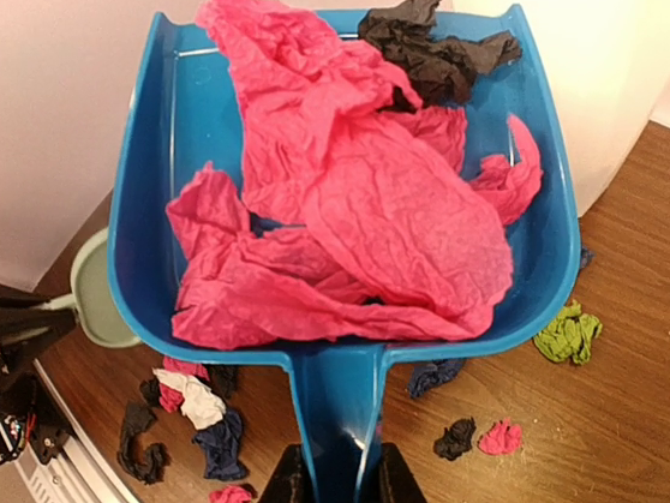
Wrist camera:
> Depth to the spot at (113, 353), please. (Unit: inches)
The camera is 16.7 inches from the spot at (113, 353).
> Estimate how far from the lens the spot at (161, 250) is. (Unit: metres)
Somewhere near 0.109 metres.
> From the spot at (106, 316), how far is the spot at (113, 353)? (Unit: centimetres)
I get 19.9 centimetres.
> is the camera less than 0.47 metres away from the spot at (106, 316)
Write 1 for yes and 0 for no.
1
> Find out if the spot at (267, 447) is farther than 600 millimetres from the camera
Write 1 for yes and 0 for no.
0
